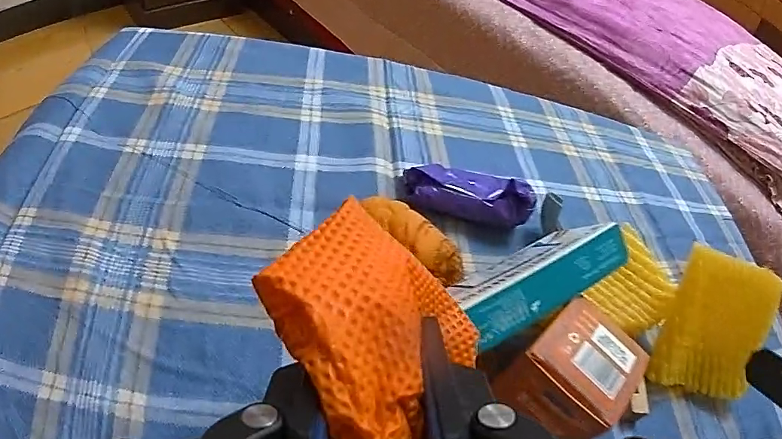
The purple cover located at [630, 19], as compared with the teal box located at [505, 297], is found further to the right in the image.
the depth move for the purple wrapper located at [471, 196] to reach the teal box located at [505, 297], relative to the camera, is closer
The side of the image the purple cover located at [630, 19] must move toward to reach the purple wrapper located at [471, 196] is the left.
